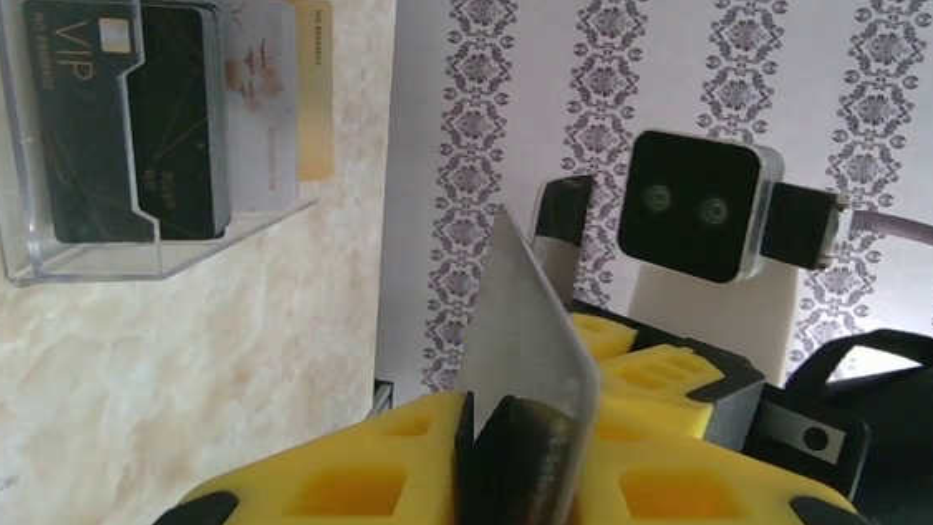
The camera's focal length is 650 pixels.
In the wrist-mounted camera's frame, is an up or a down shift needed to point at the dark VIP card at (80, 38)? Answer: up
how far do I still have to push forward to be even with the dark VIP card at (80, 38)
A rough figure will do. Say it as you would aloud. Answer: fourteen centimetres
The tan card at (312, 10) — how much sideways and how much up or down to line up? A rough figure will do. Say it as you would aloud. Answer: nine centimetres left and two centimetres up
